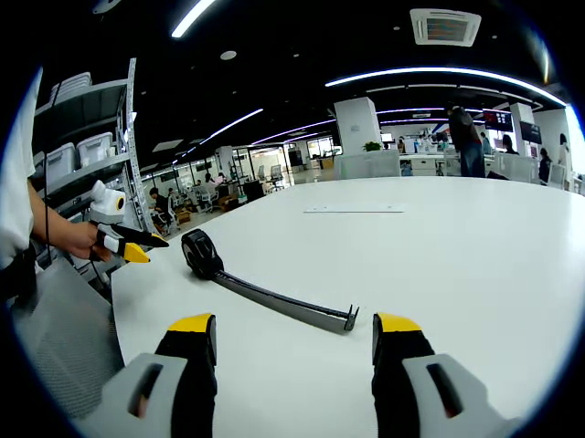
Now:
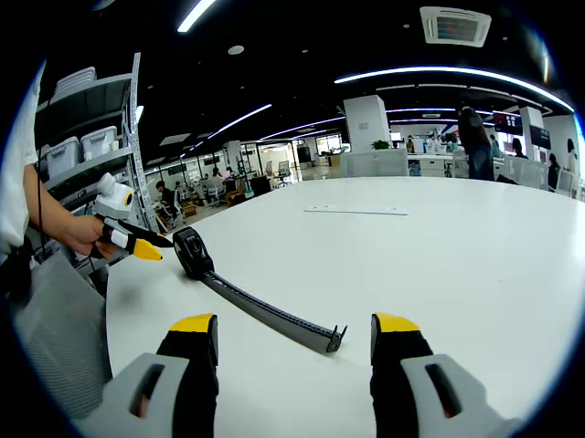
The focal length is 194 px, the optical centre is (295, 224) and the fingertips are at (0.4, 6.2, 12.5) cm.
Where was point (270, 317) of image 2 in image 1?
[285, 306]
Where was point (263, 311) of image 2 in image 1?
[279, 302]
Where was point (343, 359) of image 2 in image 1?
[358, 337]
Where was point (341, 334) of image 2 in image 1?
[354, 315]
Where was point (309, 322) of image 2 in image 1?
[323, 307]
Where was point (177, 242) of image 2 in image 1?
[187, 243]
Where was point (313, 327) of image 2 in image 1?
[328, 311]
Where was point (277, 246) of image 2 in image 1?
[283, 245]
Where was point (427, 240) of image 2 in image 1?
[423, 234]
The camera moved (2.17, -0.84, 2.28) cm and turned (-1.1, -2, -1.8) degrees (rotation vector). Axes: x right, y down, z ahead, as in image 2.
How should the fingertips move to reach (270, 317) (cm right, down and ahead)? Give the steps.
Same point in image 1: (285, 306)
Lens distortion: too large to triangulate
Depth ≈ 19.0 cm
Right of the camera ≈ -2.8 cm
Down from the camera ≈ 9.9 cm
From the fingertips = (right, down, depth) − fingertips = (-2.8, 9.9, 19.0) − (0.4, 6.2, 12.5) = (-3.2, 3.7, 6.5) cm
Between the fingers? no
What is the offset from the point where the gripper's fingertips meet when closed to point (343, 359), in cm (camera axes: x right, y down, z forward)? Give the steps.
Same point in image 1: (358, 337)
Lens distortion: too large to triangulate
Depth ≈ 13.1 cm
Right of the camera ≈ 4.0 cm
Down from the camera ≈ 11.5 cm
From the fingertips = (right, down, depth) − fingertips = (4.0, 11.5, 13.1) − (0.4, 6.2, 12.5) = (3.6, 5.3, 0.6) cm
Between the fingers? no
